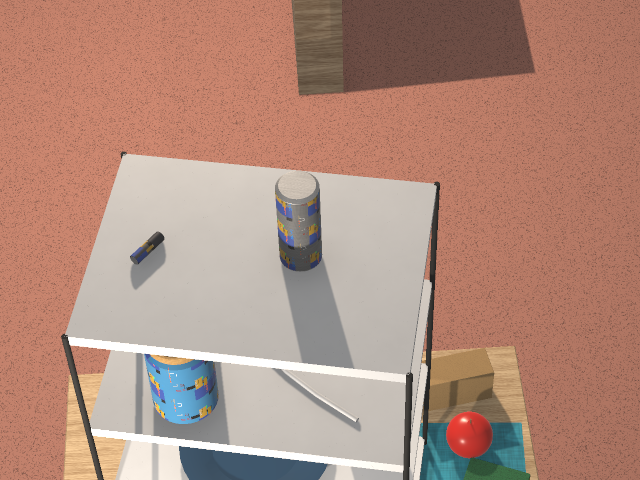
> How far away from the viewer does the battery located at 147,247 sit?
Approximately 1.93 m.
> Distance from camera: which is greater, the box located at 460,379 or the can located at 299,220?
The box.
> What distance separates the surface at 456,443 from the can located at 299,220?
Approximately 0.71 m.
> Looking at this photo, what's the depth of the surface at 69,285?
Approximately 3.73 m.
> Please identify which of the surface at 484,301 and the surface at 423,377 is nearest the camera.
The surface at 423,377.
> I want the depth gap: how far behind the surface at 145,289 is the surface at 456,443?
Approximately 0.51 m.
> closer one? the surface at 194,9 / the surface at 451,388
The surface at 451,388.
